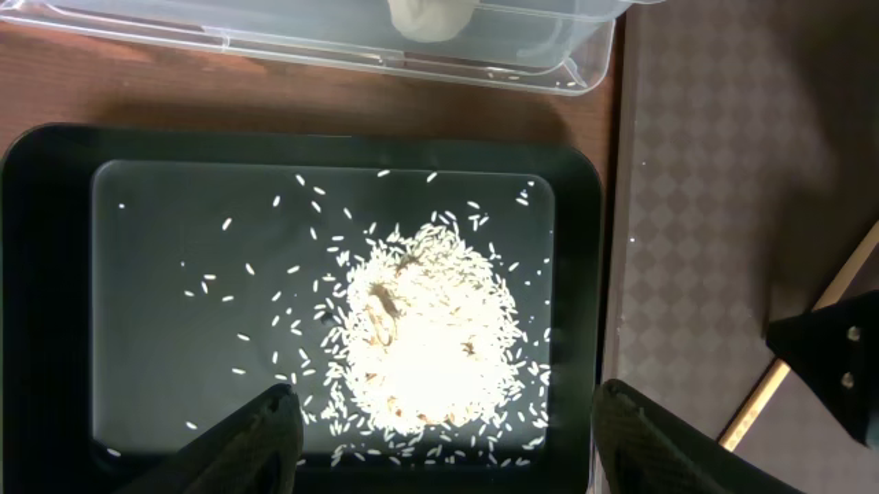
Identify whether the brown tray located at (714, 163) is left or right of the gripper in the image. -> right
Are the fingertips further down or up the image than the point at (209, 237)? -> down
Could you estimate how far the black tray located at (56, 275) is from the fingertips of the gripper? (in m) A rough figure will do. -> 0.22
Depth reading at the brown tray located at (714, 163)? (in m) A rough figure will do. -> 0.25
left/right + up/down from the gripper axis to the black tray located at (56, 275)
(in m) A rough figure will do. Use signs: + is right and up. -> [-0.19, -0.03]
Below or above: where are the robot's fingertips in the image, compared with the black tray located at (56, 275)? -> below
